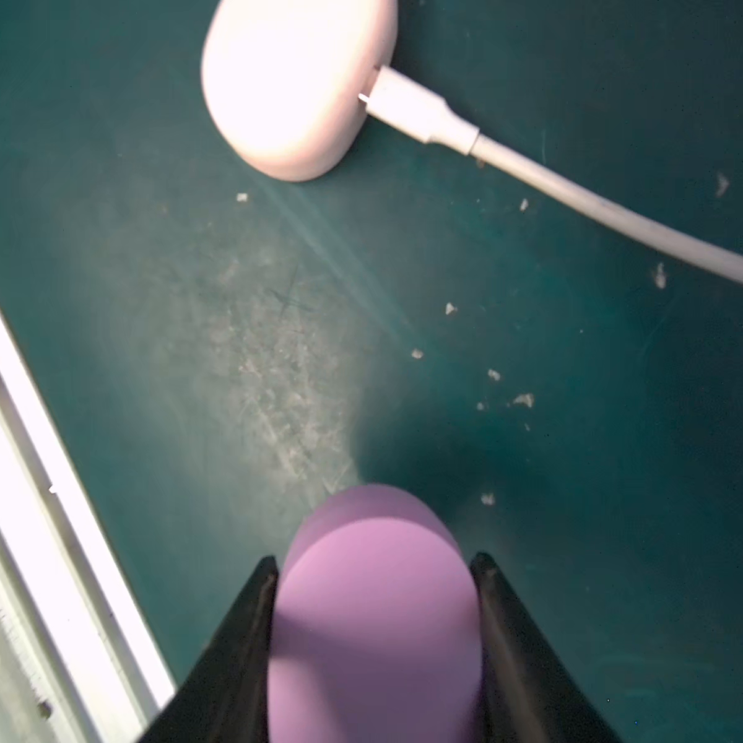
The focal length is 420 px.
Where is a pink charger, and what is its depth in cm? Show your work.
Location: (377, 646)
Edge pixels: (273, 613), (478, 613)
Size in the image = 478 − 273 = 205 px
True size ≈ 3.8 cm
Distance from the camera = focal length × true size ÷ size in the image = 420 × 3.8 ÷ 205 = 7.8 cm
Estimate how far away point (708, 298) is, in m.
0.116
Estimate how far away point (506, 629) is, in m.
0.076
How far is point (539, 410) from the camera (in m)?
0.125
